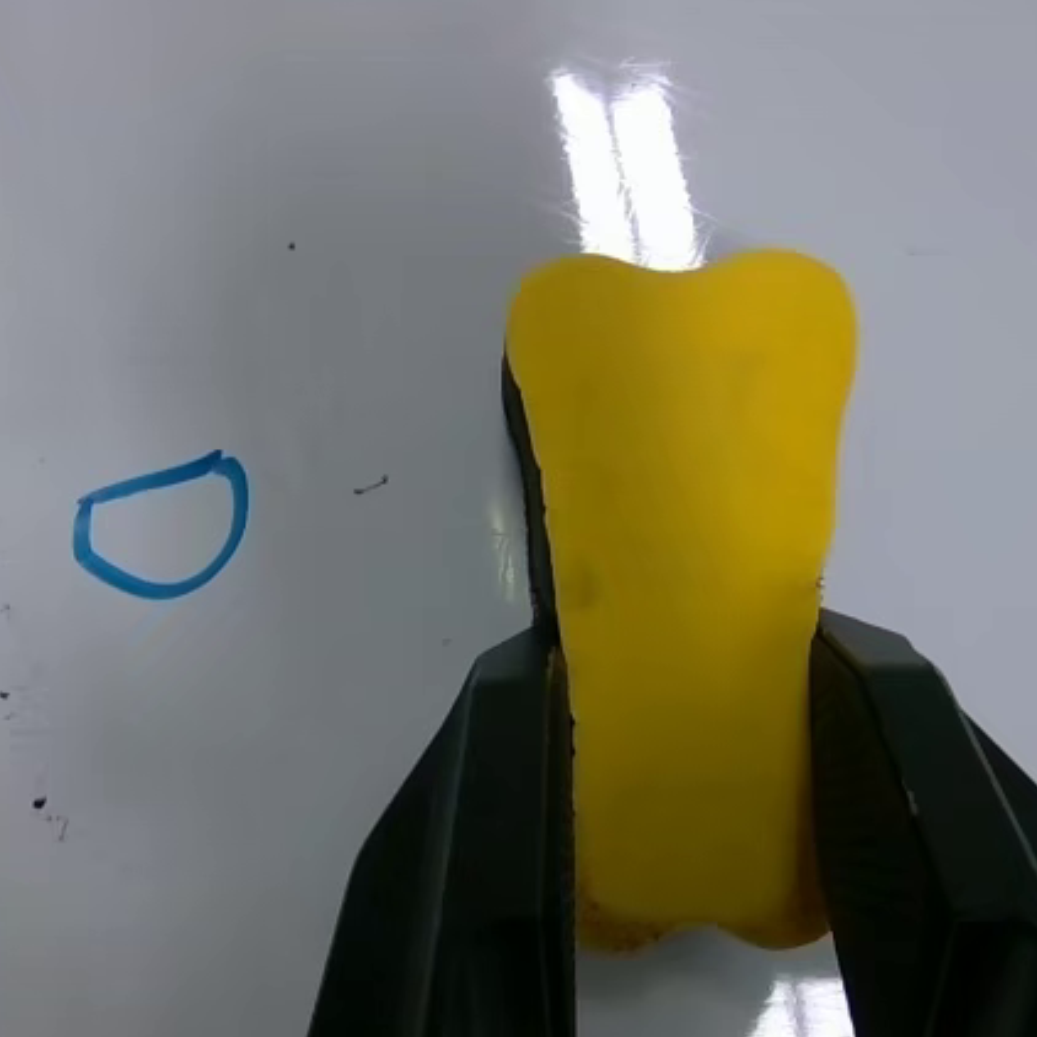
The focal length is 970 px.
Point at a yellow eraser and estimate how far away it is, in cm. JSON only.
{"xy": [684, 394], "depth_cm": 9.3}
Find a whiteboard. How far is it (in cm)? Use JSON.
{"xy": [183, 222], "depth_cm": 12.1}
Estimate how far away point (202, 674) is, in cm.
11.3
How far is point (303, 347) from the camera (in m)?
0.12
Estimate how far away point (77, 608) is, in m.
0.11
